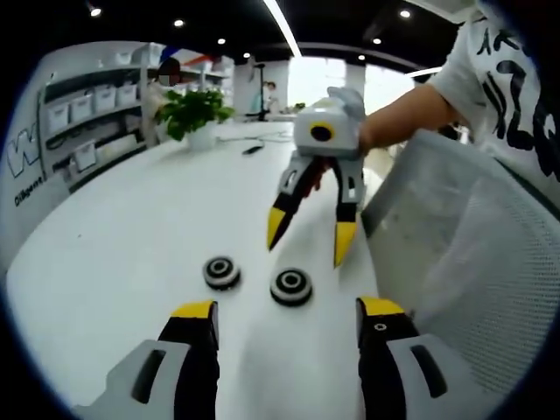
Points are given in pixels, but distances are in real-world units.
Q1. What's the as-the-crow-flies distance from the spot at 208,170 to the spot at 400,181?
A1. 48.5 cm

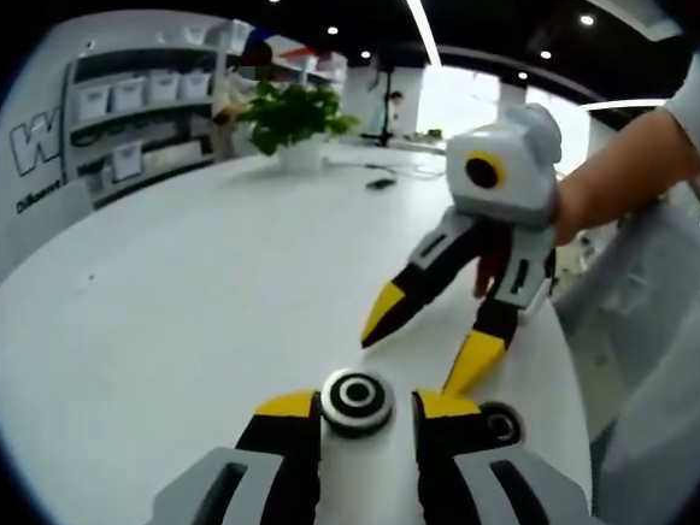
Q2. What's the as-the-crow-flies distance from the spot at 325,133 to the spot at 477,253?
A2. 66.2 cm

